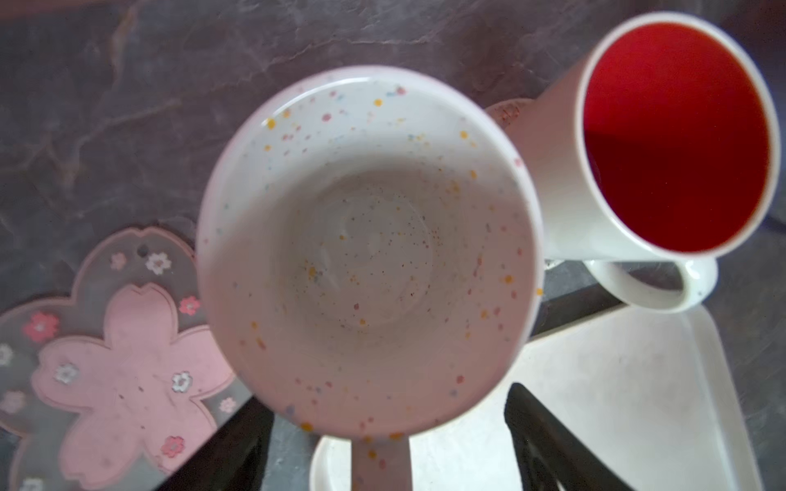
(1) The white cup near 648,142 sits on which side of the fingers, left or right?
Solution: Right.
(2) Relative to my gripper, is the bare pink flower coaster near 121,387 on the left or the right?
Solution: Left.
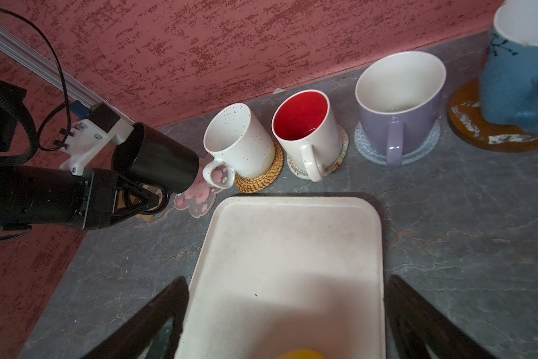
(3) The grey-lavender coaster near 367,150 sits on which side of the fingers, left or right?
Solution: Right.
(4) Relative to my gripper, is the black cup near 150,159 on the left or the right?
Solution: Left.
